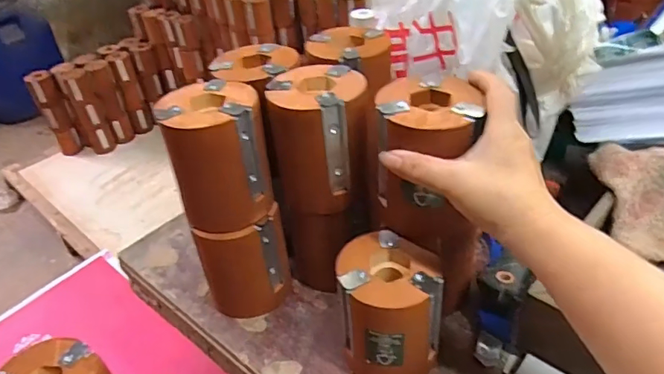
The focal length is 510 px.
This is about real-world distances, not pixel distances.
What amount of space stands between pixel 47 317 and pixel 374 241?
0.651 meters

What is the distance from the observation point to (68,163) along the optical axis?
1.795 meters

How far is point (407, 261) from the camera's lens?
1.264 feet

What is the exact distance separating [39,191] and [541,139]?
1.716 metres

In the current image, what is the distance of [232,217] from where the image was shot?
41.5 cm

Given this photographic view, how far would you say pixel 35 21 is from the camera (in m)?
2.398

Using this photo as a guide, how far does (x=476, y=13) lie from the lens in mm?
399

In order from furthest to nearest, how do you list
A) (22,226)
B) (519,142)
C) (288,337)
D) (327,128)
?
1. (22,226)
2. (288,337)
3. (327,128)
4. (519,142)

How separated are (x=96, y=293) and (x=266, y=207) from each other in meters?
0.548

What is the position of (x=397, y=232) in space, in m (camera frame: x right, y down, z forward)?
(0.052, 0.036, 0.405)

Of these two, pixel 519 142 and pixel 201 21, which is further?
pixel 201 21

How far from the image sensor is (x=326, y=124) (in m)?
0.386

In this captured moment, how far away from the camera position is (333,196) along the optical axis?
422 mm

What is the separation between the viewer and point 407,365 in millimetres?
381

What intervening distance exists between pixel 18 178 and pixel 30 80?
0.356 meters

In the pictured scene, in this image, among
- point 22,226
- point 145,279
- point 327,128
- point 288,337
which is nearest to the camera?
point 327,128

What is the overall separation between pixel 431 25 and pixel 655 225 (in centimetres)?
27.4

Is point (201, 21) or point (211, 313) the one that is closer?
point (211, 313)

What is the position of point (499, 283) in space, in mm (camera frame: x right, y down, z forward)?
(137, 79, 418)

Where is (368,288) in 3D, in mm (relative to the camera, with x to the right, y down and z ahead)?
(26, 73, 364)

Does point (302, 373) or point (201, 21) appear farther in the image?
point (201, 21)

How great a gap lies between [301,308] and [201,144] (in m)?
0.190

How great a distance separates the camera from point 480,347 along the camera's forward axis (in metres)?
0.417
